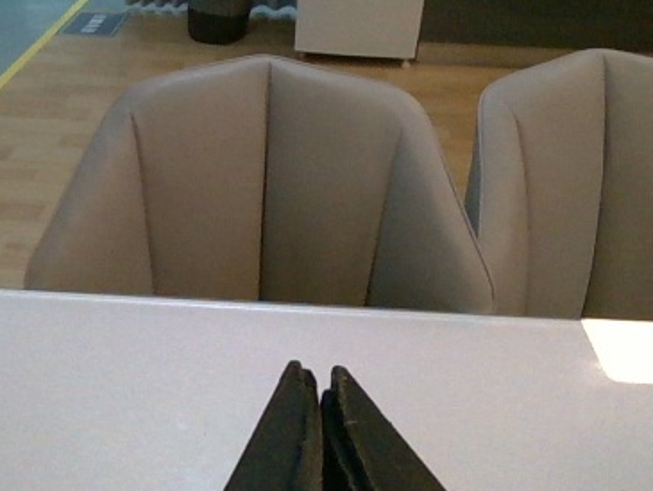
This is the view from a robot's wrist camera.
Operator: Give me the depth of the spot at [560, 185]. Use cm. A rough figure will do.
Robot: around 84 centimeters
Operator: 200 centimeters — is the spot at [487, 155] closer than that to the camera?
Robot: yes
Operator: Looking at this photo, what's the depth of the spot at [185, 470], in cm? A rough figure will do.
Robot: around 52 centimeters
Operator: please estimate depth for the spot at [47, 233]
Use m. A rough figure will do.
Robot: around 0.71 meters
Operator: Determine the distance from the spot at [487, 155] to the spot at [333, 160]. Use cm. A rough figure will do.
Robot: around 17 centimeters
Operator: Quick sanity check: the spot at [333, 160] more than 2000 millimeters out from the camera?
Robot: no
